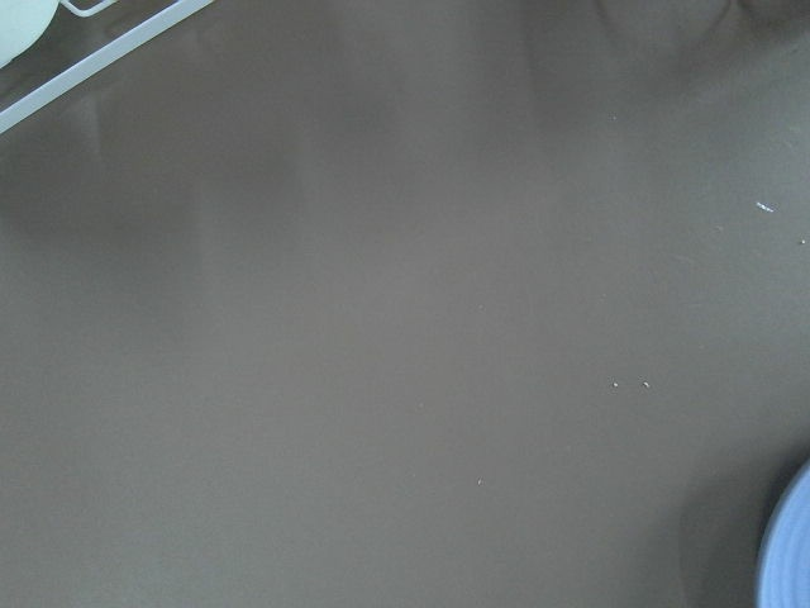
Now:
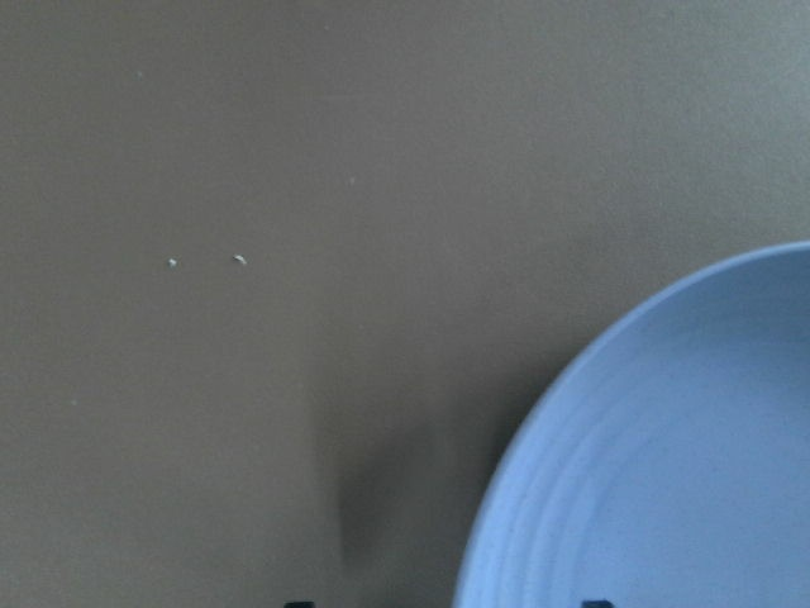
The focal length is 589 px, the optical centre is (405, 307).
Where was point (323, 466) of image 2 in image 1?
[682, 487]
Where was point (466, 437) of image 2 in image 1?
[755, 479]
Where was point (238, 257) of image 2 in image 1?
[645, 383]
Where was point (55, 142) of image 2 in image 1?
[567, 325]
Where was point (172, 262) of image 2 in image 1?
[615, 385]
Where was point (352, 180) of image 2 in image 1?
[702, 344]
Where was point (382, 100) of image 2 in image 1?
[718, 305]
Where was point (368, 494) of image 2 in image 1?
[704, 504]
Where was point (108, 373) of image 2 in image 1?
[584, 433]
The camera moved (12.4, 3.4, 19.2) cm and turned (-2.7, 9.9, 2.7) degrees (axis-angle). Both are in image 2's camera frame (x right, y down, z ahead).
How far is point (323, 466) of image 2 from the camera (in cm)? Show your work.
In image 1: (682, 487)
Lens distortion: small
With the camera's turn undone = (682, 487) rotated by (2.7, -9.9, -2.7) degrees = (570, 437)
Shift in x = 570 - 323 = 247 px
Pixels from centre = 570 - 405 = 165 px
Depth = (focal length * move right - pixels from centre * move ahead) / shift = (589 * 12.4 - 165 * 19.2) / 247 = (7303.6 - 3168) / 247 = 4135.6 / 247 = 16.7 cm
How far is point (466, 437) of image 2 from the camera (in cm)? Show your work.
In image 1: (755, 479)
Lens distortion: small
With the camera's turn undone = (755, 479) rotated by (2.7, -9.9, -2.7) degrees = (632, 424)
Shift in x = 632 - 466 = 166 px
Pixels from centre = 632 - 405 = 227 px
Depth = (focal length * move right - pixels from centre * move ahead) / shift = (589 * 12.4 - 227 * 19.2) / 166 = (7303.6 - 4358.4) / 166 = 2945.2 / 166 = 17.7 cm
